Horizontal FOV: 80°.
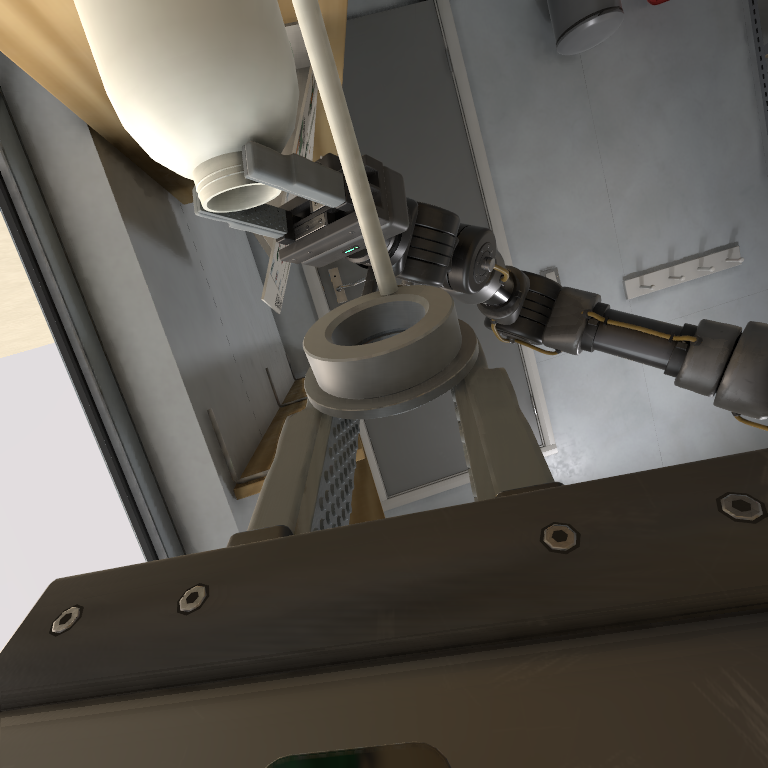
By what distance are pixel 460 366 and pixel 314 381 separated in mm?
43

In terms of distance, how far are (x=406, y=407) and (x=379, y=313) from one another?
1.65 inches

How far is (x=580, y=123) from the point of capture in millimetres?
2009

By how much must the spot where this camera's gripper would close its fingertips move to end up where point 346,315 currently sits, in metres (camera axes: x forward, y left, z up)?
(-0.015, 0.017, 0.016)

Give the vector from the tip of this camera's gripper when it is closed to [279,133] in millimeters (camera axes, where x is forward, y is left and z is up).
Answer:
(143, 73, 158)

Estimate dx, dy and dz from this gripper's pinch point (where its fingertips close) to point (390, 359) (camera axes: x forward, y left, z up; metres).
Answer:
(-0.045, 0.004, 0.001)

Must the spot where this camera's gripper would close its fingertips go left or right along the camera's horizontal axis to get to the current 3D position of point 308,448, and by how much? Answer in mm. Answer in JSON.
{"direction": "left", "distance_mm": 23}

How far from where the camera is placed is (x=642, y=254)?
6.965 feet

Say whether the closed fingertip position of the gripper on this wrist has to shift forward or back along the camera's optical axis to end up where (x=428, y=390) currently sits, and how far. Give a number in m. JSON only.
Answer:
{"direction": "back", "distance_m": 0.043}

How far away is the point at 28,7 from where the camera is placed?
368 mm

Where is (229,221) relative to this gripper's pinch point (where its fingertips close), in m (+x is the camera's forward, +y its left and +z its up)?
(0.185, 0.120, 0.116)

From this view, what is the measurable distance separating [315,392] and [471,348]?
0.044 metres

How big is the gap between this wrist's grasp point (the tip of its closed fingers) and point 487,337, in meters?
1.998

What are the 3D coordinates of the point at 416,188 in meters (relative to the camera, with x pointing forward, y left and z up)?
(1.959, -0.140, 0.842)

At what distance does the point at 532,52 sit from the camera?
1.944 meters

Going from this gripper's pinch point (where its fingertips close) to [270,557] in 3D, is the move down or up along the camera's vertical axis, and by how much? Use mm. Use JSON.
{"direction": "down", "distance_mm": 30}

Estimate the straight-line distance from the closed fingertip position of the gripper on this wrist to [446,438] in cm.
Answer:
200.7

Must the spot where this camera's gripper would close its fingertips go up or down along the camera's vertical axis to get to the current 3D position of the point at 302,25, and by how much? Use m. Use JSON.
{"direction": "up", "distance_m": 0.079}

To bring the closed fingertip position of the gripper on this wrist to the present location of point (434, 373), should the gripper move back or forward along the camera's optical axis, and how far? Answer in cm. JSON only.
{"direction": "back", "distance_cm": 3.9}

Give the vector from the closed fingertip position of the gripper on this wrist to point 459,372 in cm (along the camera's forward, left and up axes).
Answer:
(-3.9, -1.4, -0.2)
